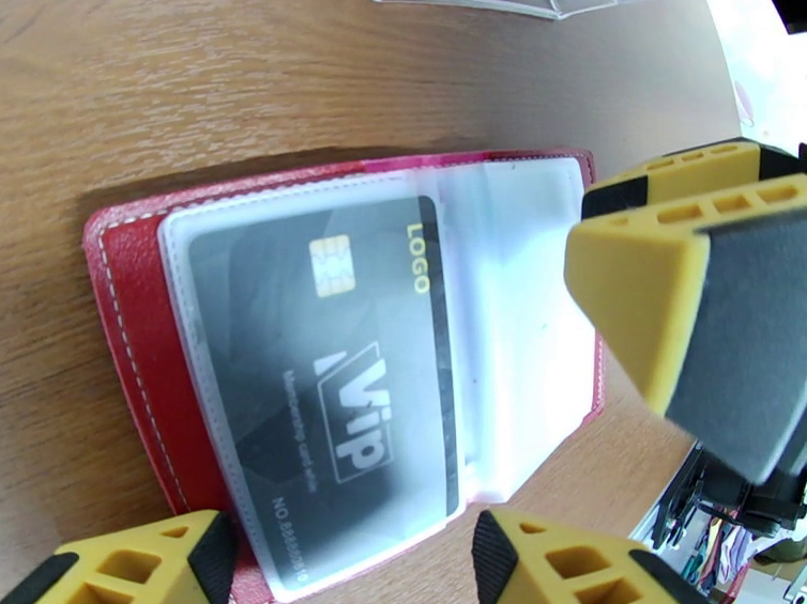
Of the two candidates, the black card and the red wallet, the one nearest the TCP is the black card.
